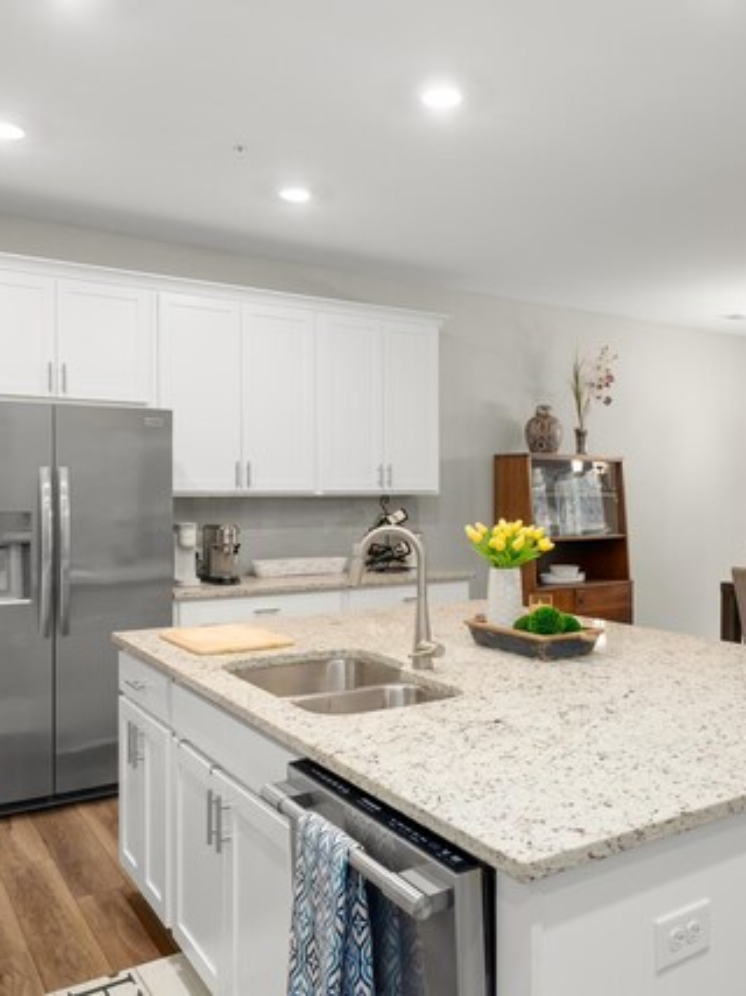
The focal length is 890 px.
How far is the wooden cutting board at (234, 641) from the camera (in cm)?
255.8
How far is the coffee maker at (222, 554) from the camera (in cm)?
442.6
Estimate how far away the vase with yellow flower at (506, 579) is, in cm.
251.2
